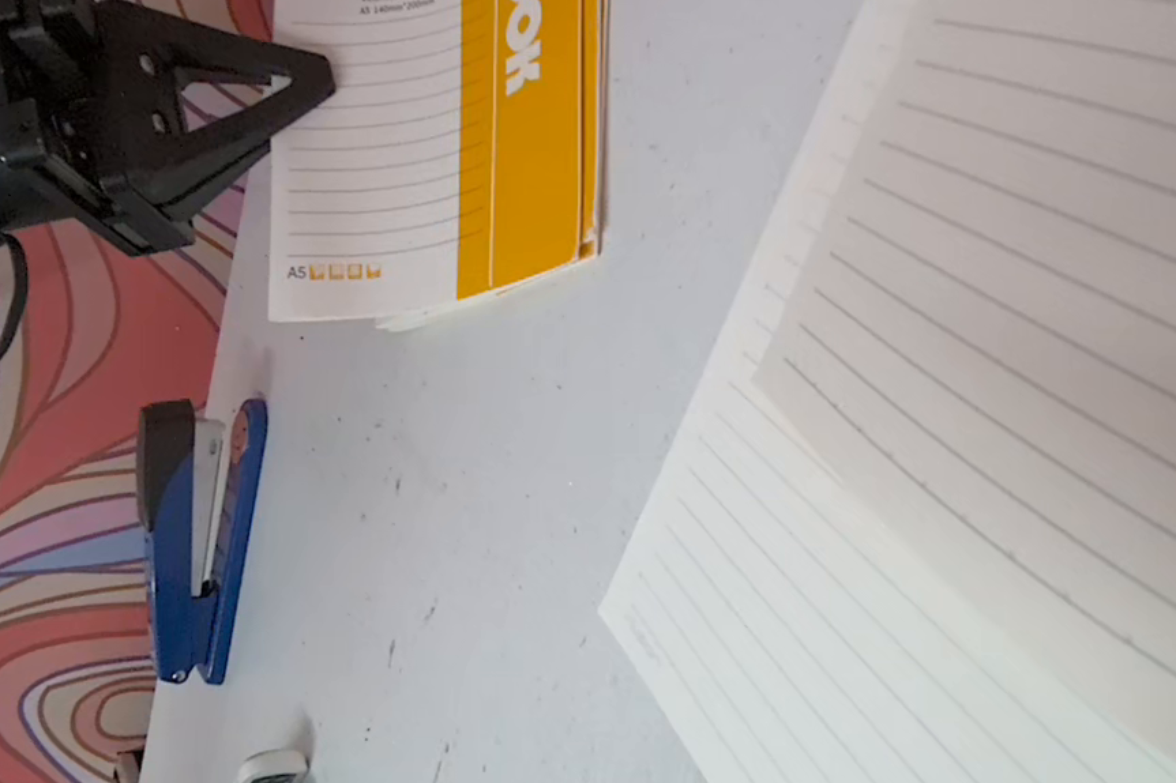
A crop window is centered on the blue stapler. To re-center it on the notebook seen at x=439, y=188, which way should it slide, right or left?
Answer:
right
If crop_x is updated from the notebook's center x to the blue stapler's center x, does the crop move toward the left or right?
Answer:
left
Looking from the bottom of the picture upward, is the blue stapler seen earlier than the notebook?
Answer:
yes
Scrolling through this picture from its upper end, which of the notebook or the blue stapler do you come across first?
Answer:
the notebook
